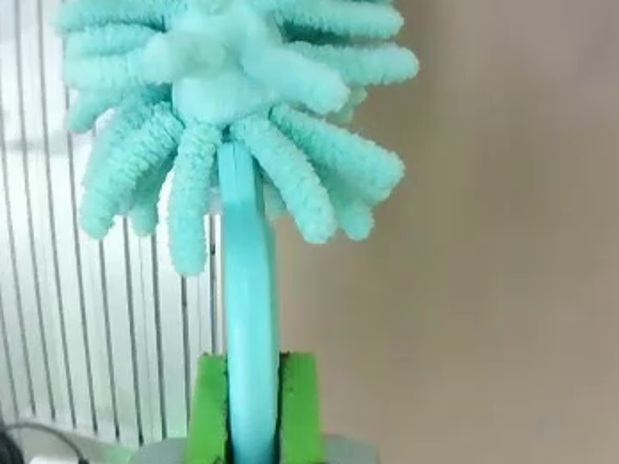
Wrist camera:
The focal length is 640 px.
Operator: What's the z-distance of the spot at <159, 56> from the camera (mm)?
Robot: 99 mm
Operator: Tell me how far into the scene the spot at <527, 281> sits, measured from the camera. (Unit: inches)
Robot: 13.4 in
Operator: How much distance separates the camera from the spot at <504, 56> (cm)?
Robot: 31.6 cm
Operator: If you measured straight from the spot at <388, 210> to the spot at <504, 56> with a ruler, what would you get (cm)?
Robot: 10.6 cm
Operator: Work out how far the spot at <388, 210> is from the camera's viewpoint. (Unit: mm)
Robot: 355 mm
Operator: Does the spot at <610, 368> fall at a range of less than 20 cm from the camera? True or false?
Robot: false
